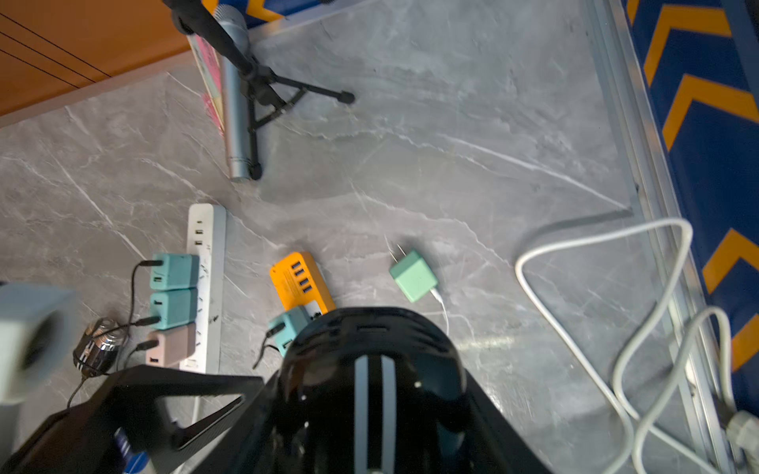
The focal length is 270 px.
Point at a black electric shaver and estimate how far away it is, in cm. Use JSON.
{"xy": [101, 346], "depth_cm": 37.3}
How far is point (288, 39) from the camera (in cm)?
39.7
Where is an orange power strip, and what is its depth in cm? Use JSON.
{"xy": [297, 282], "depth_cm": 33.0}
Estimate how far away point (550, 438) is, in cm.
29.4
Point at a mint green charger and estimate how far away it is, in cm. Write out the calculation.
Location: (412, 275)
Edges: (401, 259), (426, 293)
Size in pixels = √((426 - 401)² + (293 - 259)²) = 42 px
Physical size ≈ 4.7 cm
Distance from the camera = focal length × physical size / size in pixels = 270 × 4.7 / 42 = 30.2 cm
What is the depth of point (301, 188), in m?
0.372
